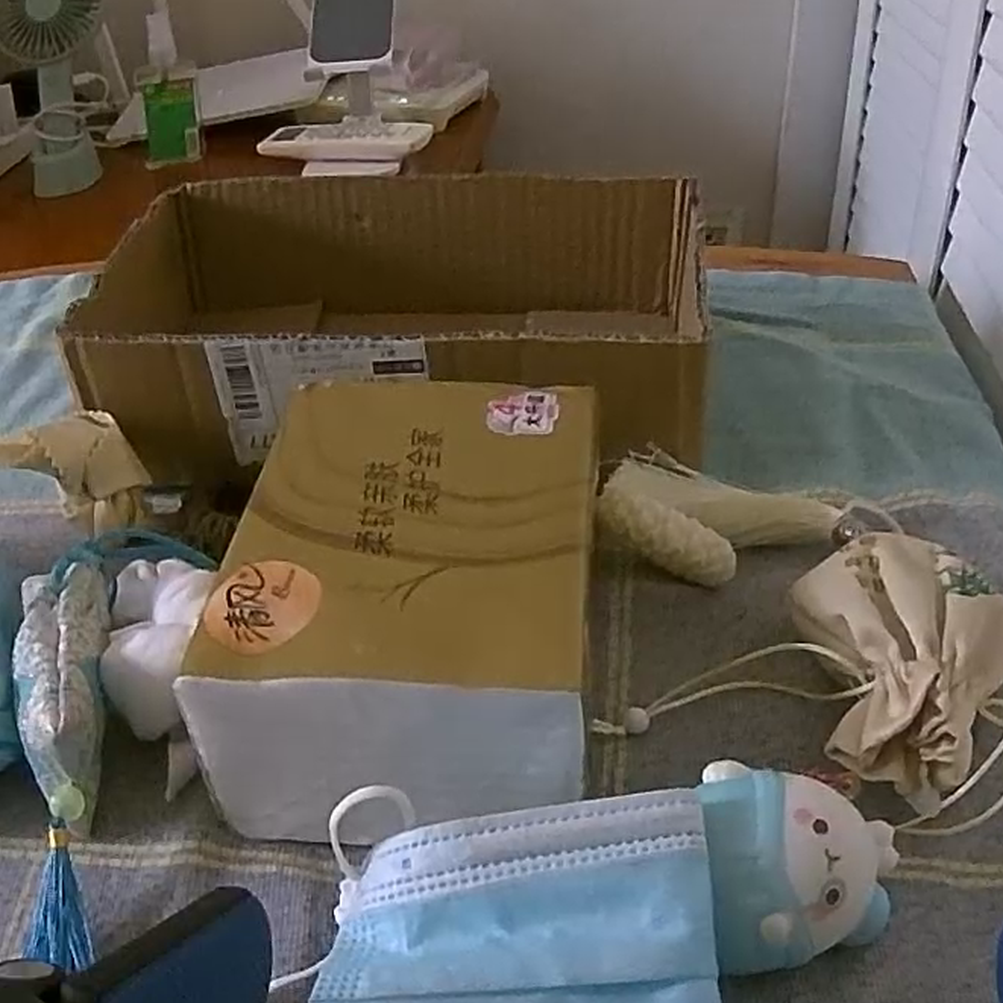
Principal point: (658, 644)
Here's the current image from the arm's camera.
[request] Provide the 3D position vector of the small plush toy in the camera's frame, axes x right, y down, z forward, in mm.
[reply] (38, 44, 242)
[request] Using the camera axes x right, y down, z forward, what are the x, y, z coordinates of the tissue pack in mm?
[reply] (-57, -18, 273)
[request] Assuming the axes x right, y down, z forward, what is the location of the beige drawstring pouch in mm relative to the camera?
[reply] (70, -3, 296)
